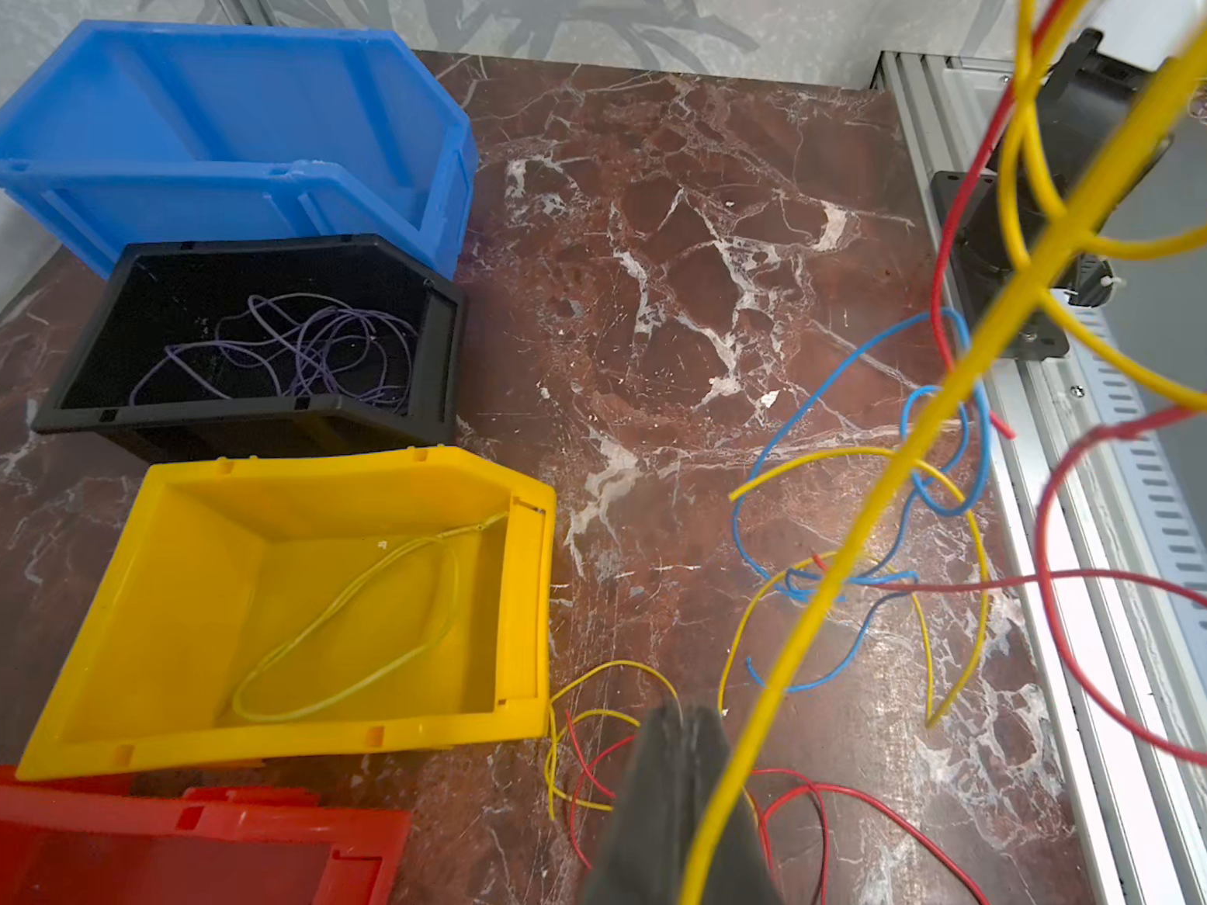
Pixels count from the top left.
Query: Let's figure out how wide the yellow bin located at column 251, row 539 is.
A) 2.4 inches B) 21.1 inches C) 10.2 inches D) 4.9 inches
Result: D
